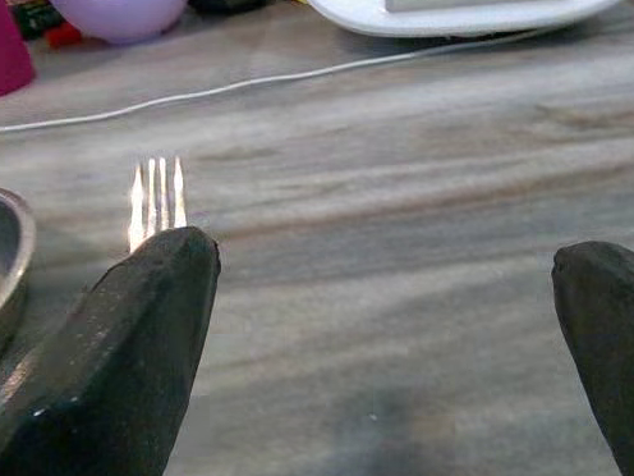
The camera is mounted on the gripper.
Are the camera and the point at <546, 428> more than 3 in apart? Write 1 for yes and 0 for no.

1

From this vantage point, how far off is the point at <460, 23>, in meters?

From the lens, the point at <460, 23> is about 0.333 m away.

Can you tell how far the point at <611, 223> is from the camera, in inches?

The z-distance from the camera to the point at <611, 223> is 7.4 in.

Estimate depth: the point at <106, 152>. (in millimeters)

The estimated depth of the point at <106, 152> from the camera is 301 mm.

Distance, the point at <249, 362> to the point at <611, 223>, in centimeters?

As the crow flies, the point at <249, 362> to the point at <611, 223> is 14.1 cm.

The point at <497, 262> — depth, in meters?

From the viewpoint of this photo, the point at <497, 262> is 0.181 m away.

